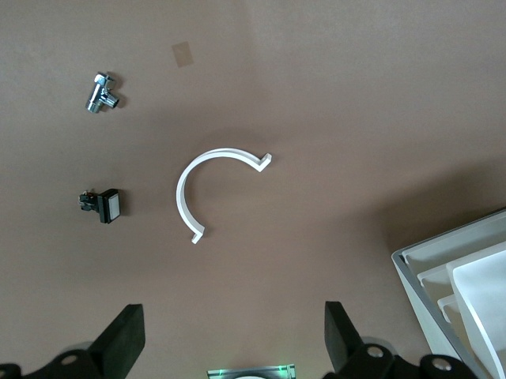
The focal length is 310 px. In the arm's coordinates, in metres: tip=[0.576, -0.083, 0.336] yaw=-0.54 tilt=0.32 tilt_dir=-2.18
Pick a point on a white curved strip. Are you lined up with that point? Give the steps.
White curved strip: at (243, 155)
Where the gripper would land: (253, 145)
Offset right in the picture ≈ -0.015 m
Offset up in the picture ≈ -0.012 m
Picture right, in the arm's axes = (cos(yaw), sin(yaw)) = (cos(-0.54), sin(-0.54)) = (0.858, -0.514)
Picture up, in the arm's axes = (-sin(yaw), cos(yaw)) = (0.514, 0.858)
Move = offset right * picture right + offset up * picture up = -0.015 * (0.858, -0.514) + (-0.012) * (0.514, 0.858) = (-0.019, -0.003) m
New position = tip + move = (0.576, -0.083) + (-0.019, -0.003) = (0.557, -0.086) m
Distance to move = sqrt((-0.019)^2 + (-0.003)^2) = 0.019 m
Lined up (within 0.02 m)? 0.019 < 0.02, so yes
